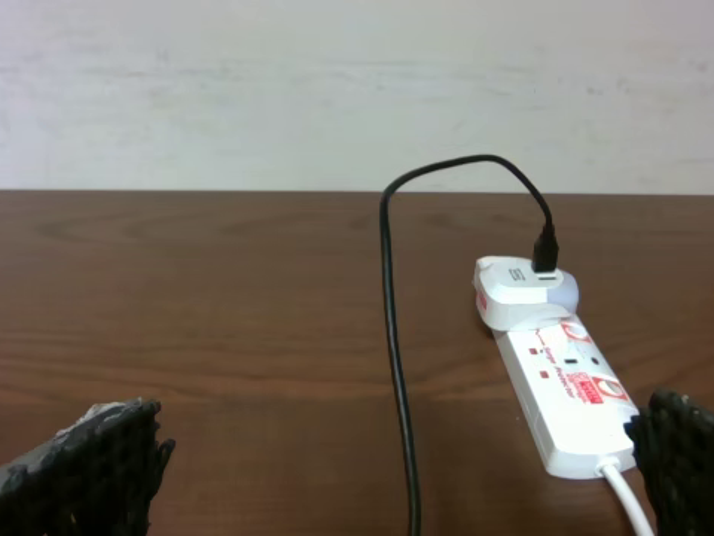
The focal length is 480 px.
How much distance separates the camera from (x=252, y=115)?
0.575 metres

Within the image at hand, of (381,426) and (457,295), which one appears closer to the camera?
(381,426)

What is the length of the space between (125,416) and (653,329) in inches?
16.01

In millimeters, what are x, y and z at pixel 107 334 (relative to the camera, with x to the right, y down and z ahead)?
(-194, 52, 388)

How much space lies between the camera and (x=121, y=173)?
0.616m

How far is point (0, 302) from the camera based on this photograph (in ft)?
1.399

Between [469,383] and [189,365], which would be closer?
[469,383]

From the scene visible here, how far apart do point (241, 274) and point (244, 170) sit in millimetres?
204

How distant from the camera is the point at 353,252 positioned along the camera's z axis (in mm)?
487

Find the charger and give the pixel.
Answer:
(391, 328)

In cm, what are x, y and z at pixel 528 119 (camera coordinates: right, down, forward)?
(20.9, -18.0, 57.2)

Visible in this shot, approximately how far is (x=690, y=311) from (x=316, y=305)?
12.72 inches

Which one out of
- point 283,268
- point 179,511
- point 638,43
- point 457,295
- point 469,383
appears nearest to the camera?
point 179,511

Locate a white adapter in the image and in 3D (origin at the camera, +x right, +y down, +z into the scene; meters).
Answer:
(525, 291), at (0.118, 0.016, 0.329)

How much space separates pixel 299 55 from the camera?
541mm

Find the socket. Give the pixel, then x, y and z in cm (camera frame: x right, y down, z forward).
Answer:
[568, 378], at (13.6, 7.1, 30.1)

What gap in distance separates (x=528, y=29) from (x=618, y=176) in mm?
227

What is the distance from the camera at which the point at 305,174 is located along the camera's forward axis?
61.3 centimetres

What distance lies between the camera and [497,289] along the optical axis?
0.333m

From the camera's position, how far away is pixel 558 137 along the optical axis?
0.583 m
